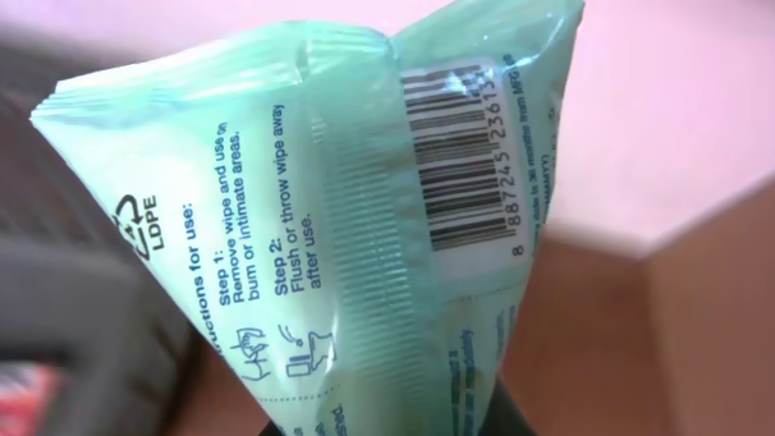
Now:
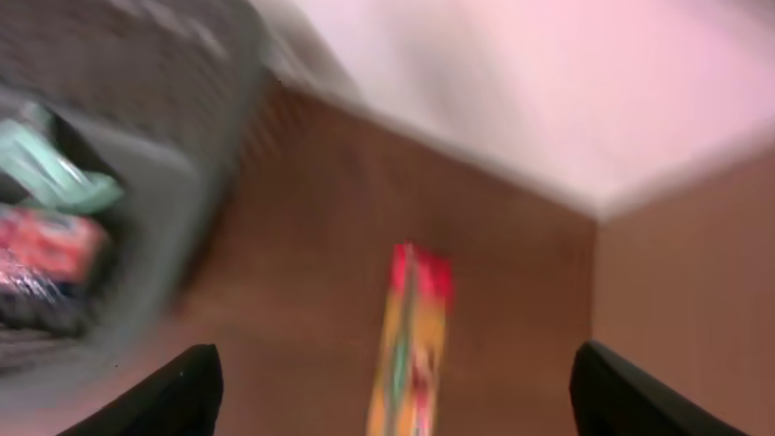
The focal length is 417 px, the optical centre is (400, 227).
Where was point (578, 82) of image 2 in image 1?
[599, 123]
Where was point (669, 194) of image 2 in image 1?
[731, 230]
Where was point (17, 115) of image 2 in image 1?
out of view
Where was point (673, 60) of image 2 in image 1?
[708, 82]
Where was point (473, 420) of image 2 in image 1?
out of view
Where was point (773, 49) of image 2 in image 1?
out of view
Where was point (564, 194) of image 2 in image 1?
[603, 245]
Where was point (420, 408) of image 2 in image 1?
out of view
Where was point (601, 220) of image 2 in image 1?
[653, 268]
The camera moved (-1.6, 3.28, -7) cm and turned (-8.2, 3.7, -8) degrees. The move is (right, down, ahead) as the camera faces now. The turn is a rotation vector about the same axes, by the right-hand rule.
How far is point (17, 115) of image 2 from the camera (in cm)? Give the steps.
Match in image 1: out of view, so can't triangulate
Depth ≈ 44.2 cm
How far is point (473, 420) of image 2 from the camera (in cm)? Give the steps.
Match in image 1: out of view, so can't triangulate
Depth ≈ 54.5 cm
